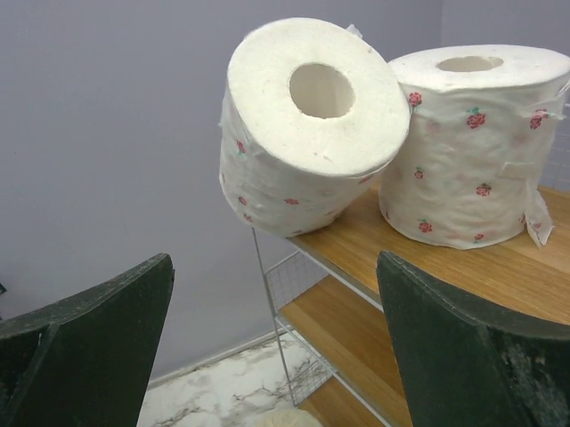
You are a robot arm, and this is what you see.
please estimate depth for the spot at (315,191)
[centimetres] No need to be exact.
21 centimetres
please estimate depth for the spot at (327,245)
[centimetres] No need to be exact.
27 centimetres
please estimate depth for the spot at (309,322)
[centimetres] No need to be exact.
42 centimetres
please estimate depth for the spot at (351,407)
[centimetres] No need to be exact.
56 centimetres
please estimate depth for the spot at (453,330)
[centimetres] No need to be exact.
8 centimetres
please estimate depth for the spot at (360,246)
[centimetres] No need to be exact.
27 centimetres
